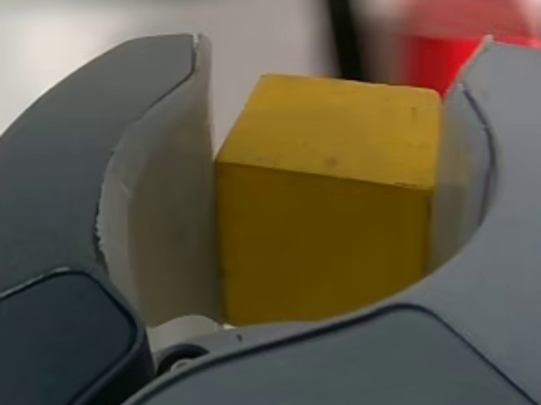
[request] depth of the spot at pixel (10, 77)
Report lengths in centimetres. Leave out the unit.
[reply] 27.9
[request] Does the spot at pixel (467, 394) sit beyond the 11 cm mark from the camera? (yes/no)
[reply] no
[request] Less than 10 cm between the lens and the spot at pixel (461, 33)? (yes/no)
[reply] no
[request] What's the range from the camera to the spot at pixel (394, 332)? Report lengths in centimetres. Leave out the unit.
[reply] 6.3
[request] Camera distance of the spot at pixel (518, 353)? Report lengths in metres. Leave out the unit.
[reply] 0.062
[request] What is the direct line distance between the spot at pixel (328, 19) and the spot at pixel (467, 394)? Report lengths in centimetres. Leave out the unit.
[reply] 20.8
